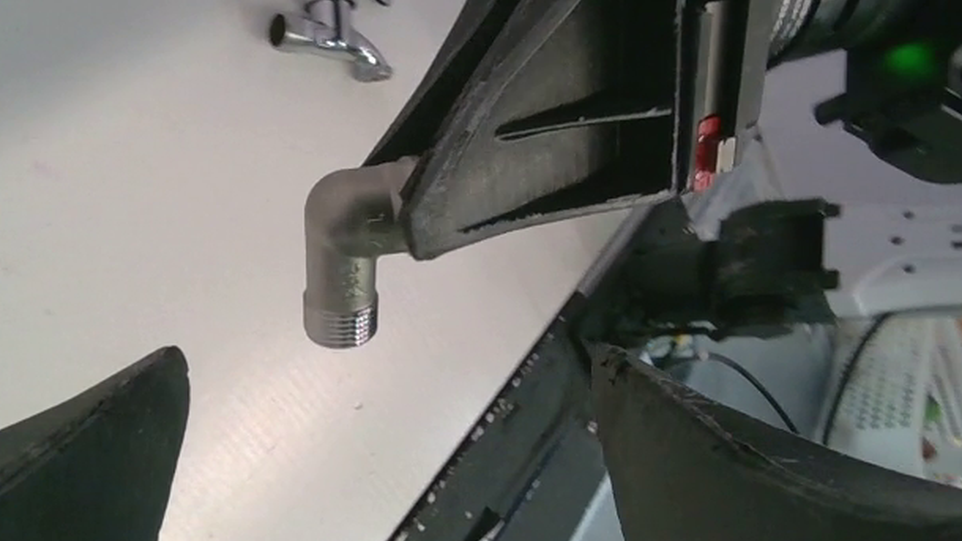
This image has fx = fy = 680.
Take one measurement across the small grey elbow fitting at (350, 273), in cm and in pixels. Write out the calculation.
Physical size ≈ 4.8 cm
Opposite edges: (342, 347), (362, 167)
Size in the image = √((362 − 342)² + (347 − 167)²) = 181 px
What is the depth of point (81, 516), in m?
0.10
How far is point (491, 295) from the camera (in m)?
0.45
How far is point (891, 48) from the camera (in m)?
0.22
